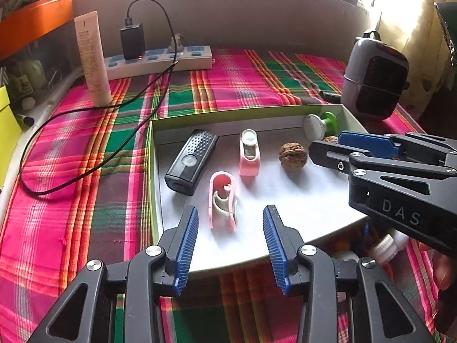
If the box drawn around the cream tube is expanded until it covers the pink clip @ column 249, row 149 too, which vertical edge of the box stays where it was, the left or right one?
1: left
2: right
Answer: 1
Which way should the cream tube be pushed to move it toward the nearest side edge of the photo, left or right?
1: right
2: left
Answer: 2
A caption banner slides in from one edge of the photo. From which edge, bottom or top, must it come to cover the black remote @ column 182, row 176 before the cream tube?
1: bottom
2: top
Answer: 1
